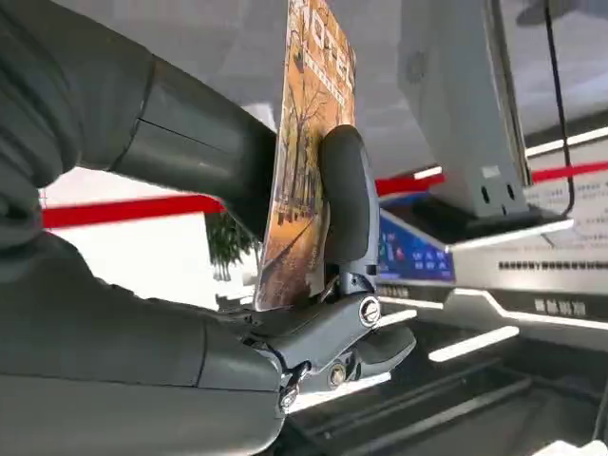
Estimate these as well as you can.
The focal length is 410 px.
camera range to pixel (473, 54): 114.5 centimeters
measured depth of pixel (445, 85): 110.7 centimeters
pixel (496, 163)–pixel (600, 436) distance: 196.4 centimeters
pixel (496, 163) observed depth: 112.6 centimeters
pixel (534, 223) depth value: 108.9 centimeters
distance pixel (445, 85) to pixel (473, 54): 14.7 centimeters
more distant: pixel (503, 151) or pixel (600, 436): pixel (600, 436)
